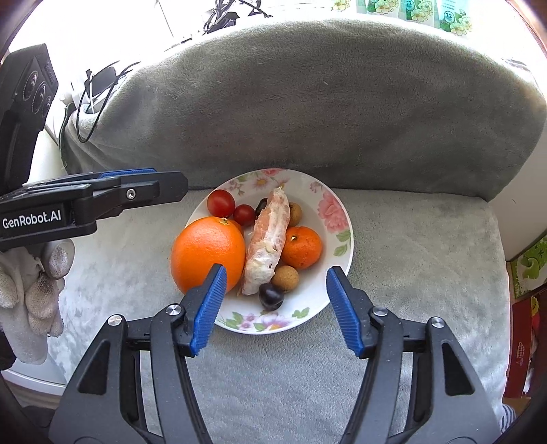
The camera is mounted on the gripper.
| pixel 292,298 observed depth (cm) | 17.6 |
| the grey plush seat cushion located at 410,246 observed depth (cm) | 18.8 |
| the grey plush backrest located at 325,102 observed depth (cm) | 15.6 |
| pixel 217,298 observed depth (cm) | 9.5 |
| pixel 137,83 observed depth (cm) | 14.8 |
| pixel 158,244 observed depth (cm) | 25.9 |
